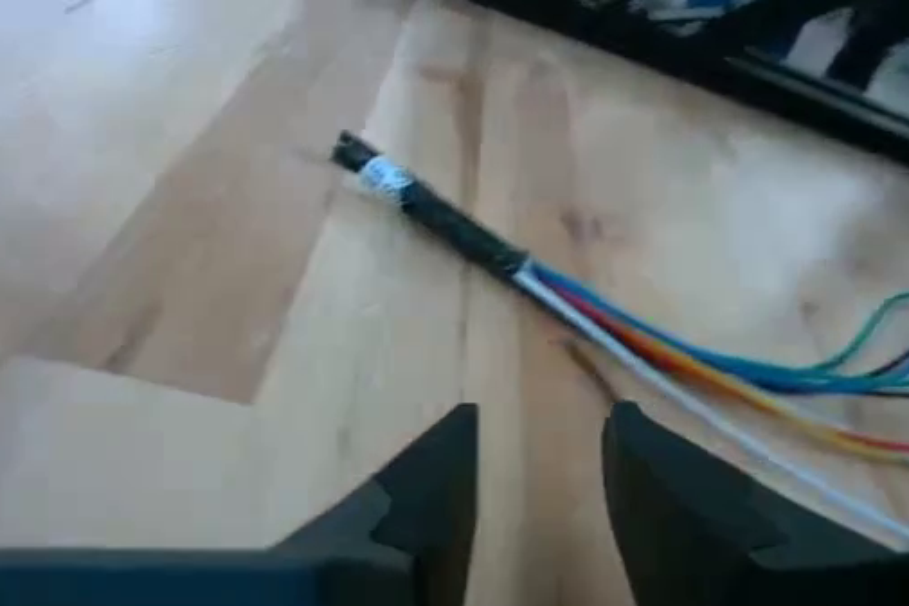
1. Along the gripper's forward direction, how far do the fingertips have left to the dark sleeve seen at (443, 214) in centimeters? Roughly is fine. Tell me briefly.
I'd say 9 cm.
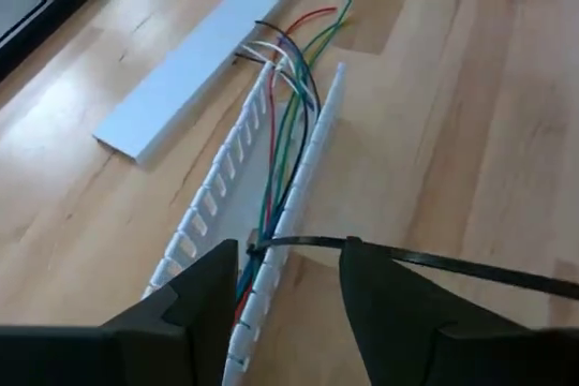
2. Along the gripper's forward direction, how far do the fingertips have left to the flat white cover strip seen at (177, 91) in centimeters? Roughly is fine. Tell me briefly.
I'd say 21 cm.
